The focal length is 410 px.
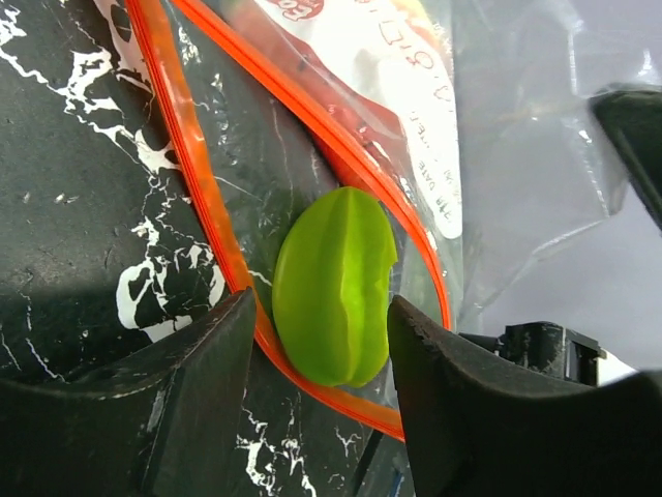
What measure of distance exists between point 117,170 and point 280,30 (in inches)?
3.57

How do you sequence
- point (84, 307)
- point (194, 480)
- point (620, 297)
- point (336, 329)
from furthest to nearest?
point (620, 297) > point (336, 329) > point (84, 307) > point (194, 480)

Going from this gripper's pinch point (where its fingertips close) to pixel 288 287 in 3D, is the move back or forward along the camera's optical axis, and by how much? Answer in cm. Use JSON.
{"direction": "forward", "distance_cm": 3.2}

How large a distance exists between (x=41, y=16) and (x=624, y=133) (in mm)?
214

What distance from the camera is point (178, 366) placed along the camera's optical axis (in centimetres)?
8.0

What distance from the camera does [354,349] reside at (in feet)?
0.573

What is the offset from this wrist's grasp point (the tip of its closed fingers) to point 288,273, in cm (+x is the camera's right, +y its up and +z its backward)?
(-1.4, 0.9, -3.4)

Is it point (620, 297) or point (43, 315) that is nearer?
point (43, 315)

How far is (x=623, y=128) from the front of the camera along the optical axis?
0.566 ft

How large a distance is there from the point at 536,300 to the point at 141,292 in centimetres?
68.8

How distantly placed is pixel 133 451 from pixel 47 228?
72 mm

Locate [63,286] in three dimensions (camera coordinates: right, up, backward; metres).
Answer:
(-0.071, -0.010, -0.109)

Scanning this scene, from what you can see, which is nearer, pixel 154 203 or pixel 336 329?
pixel 154 203

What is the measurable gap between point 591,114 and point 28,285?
217 millimetres

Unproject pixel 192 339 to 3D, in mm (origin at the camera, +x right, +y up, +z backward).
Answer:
(-31, -21, -97)

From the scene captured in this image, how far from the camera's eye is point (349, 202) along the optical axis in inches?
7.44

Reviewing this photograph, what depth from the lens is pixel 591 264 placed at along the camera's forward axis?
610mm

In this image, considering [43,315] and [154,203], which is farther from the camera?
[154,203]

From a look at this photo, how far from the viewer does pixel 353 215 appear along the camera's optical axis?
187 mm

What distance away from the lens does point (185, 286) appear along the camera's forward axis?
146 mm

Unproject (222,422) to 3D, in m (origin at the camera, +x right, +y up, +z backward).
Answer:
(-0.028, -0.047, -0.111)

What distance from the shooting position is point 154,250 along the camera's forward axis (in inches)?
5.29

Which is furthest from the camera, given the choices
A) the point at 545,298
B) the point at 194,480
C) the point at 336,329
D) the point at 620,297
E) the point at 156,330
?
the point at 545,298

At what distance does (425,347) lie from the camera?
9.5 centimetres

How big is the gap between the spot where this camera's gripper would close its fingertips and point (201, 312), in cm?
4.5

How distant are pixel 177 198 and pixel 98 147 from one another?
0.102ft

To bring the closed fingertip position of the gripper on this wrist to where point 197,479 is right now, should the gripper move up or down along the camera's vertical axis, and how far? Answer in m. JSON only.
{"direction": "down", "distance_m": 0.032}
